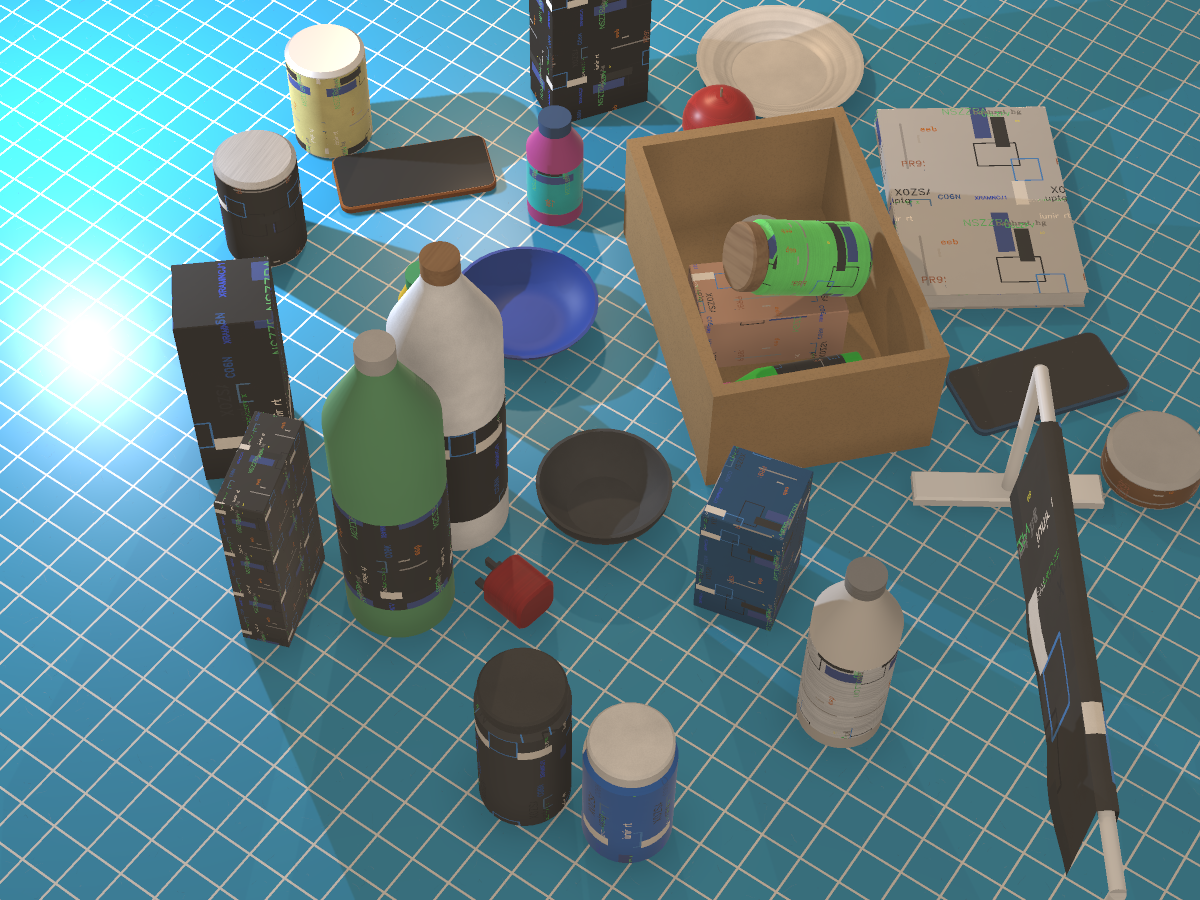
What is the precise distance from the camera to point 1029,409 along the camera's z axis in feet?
5.557

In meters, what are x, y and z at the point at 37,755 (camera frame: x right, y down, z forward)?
(-0.433, 0.235, 1.629)

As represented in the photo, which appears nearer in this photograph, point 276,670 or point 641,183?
point 276,670

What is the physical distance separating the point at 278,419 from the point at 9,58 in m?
0.712

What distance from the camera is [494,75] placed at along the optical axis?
209.8 cm

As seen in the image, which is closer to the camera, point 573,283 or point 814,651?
point 814,651

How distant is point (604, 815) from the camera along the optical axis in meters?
1.526

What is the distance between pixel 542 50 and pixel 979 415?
54.6 centimetres

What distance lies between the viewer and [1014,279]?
1916 mm

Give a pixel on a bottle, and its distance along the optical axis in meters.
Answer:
[389, 491], 1.541 meters

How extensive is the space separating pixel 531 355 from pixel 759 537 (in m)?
0.346

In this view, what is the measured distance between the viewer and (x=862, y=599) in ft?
4.958

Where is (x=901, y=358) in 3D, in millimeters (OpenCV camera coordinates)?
(246, -75, 1727)

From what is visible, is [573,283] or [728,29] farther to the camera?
[728,29]

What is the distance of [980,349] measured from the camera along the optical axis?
1.891 meters

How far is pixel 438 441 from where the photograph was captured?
1.541m

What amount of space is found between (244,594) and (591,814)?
0.326 metres

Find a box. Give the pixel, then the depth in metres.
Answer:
(228, 352), 1.665 metres

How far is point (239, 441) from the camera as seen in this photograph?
175.5cm
